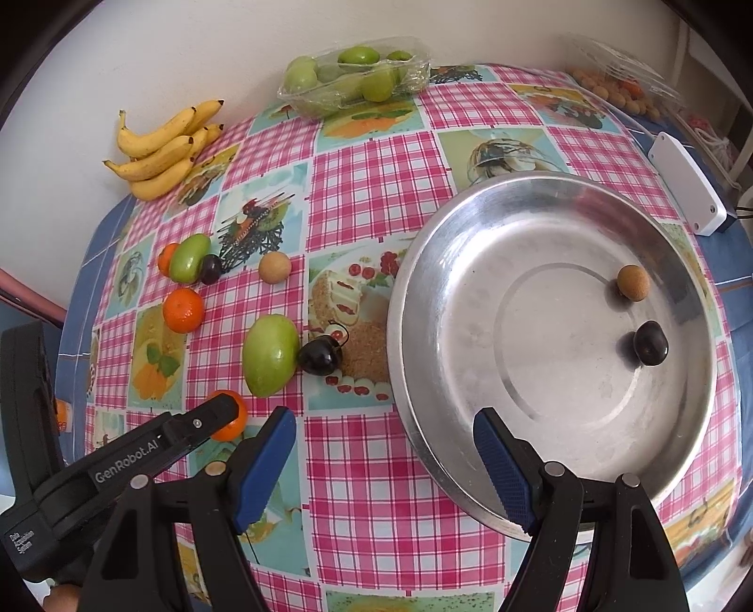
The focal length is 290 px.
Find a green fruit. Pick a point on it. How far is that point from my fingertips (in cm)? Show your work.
Where the fingertips would meet: pixel (384, 411), depth ≈ 12.9 cm
Green fruit: pixel (273, 341), depth ≈ 16.5 cm
Ahead = object depth − fingertip depth = 16.5 − 12.9 = 3.6 cm
Right of the fingertips ≈ -6.6 cm
Down from the fingertips ≈ -3.1 cm
Distance = √(ahead² + right² + down²) = √(3.6² + (-6.6)² + (-3.1)²) = 8.1 cm
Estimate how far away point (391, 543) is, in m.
0.145
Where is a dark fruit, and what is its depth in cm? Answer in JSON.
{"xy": [210, 270], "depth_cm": 22.5}
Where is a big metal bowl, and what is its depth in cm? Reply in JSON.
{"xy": [508, 313], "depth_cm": 17.3}
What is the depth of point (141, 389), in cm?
22.8
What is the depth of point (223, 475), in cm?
6.8
